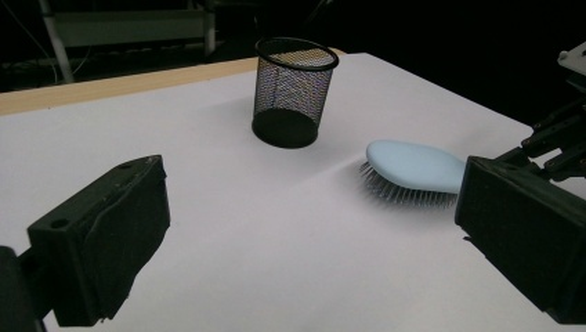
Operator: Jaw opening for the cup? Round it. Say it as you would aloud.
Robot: Eight centimetres.
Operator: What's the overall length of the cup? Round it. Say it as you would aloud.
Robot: Thirteen centimetres.
